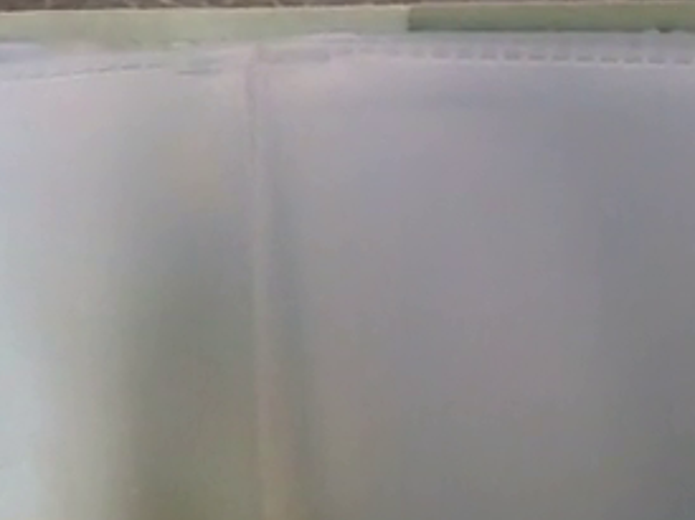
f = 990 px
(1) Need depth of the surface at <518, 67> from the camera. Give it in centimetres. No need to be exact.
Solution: 9 centimetres
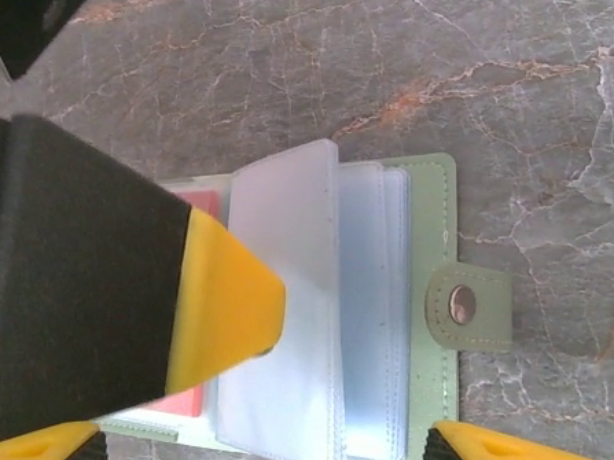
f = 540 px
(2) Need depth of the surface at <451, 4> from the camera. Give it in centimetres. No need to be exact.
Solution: 20 centimetres
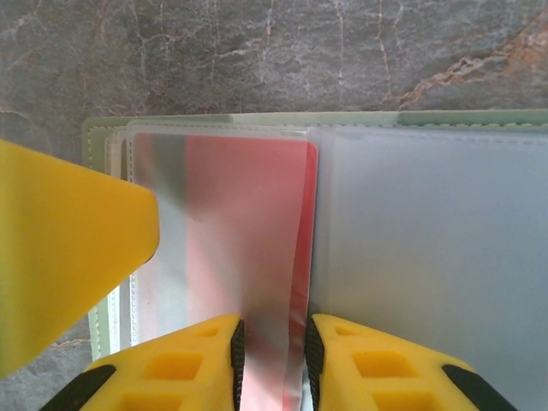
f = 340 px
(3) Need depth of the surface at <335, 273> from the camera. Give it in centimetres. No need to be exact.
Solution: 8 centimetres
